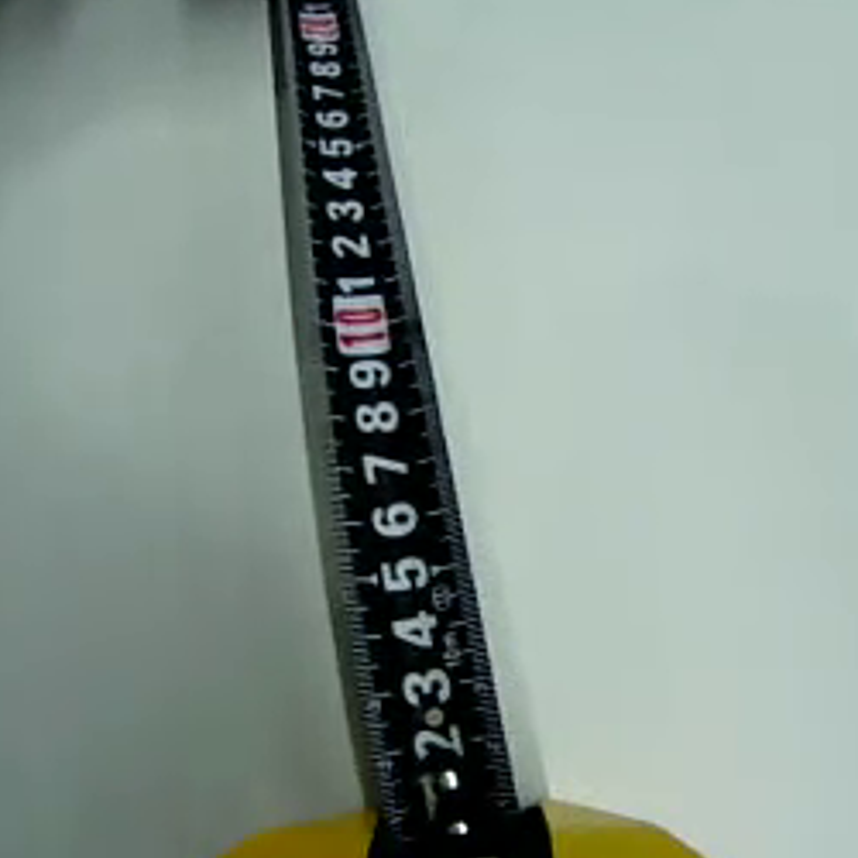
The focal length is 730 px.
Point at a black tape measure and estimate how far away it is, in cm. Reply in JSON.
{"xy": [396, 554], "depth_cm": 12.4}
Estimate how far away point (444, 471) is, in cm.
13.0
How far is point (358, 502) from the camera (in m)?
0.13
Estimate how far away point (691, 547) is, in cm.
14.1
